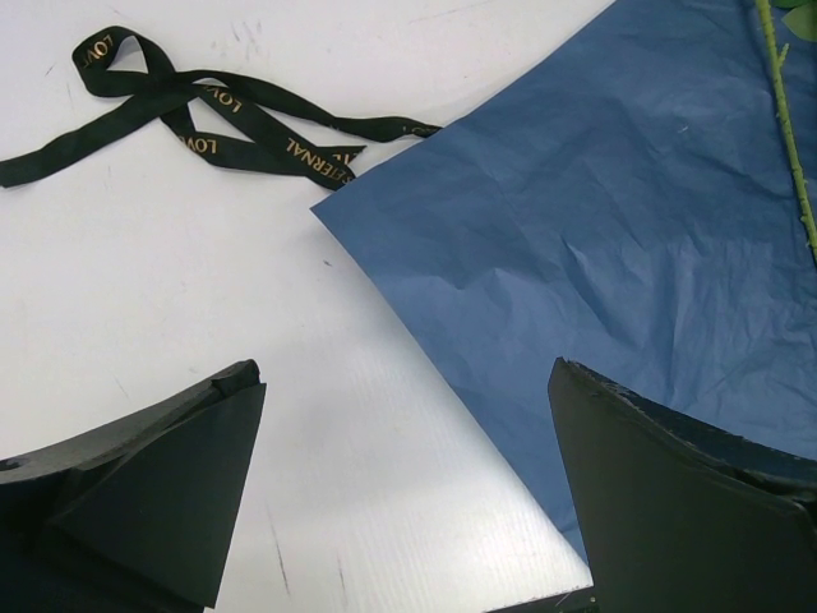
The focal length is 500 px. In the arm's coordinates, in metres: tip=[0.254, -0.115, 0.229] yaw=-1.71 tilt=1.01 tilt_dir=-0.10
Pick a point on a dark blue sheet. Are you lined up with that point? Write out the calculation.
Dark blue sheet: pixel (603, 220)
Where the gripper would land if it went straight down: (427, 374)
Gap right in the image ≈ 0.126 m
Gap up in the image ≈ 0.109 m
Image right, in the arm's axes = (cos(yaw), sin(yaw)) = (cos(-1.71), sin(-1.71)) = (-0.139, -0.990)
Image up, in the arm's axes = (-sin(yaw), cos(yaw)) = (0.990, -0.139)
Move = gap right × image right + gap up × image up = 0.126 × (-0.139, -0.990) + 0.109 × (0.990, -0.139) = (0.090, -0.140) m
Goal = tip + move = (0.254, -0.115) + (0.090, -0.140) = (0.344, -0.255) m
Length of the move = √(0.090² + (-0.140)²) = 0.166 m
Lined up (within 0.02 m)? 0.166 ≥ 0.02, so no
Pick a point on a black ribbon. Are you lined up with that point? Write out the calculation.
Black ribbon: pixel (160, 92)
Where the gripper would land if it went straight down: (427, 374)
Gap right in the image ≈ -0.212 m
Gap up in the image ≈ 0.223 m
Image right, in the arm's axes = (cos(yaw), sin(yaw)) = (cos(-1.71), sin(-1.71)) = (-0.139, -0.990)
Image up, in the arm's axes = (-sin(yaw), cos(yaw)) = (0.990, -0.139)
Move = gap right × image right + gap up × image up = -0.212 × (-0.139, -0.990) + 0.223 × (0.990, -0.139) = (0.250, 0.179) m
Goal = tip + move = (0.254, -0.115) + (0.250, 0.179) = (0.504, 0.064) m
Length of the move = √(0.250² + 0.179²) = 0.307 m
Lined up (within 0.02 m)? 0.307 ≥ 0.02, so no
